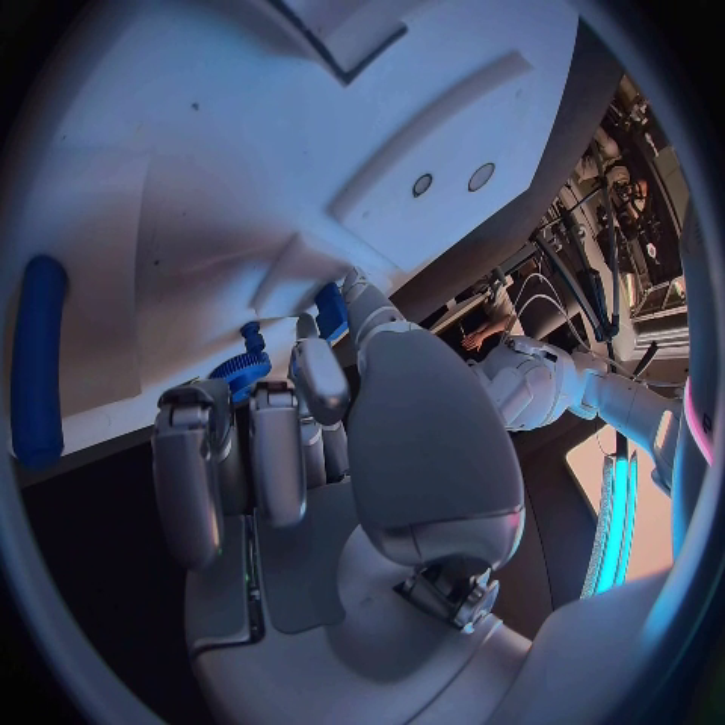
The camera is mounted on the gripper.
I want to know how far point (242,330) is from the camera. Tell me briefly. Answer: Roughly 125 mm.
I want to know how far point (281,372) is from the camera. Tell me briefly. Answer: Roughly 261 mm.
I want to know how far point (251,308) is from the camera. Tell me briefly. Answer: Roughly 114 mm.
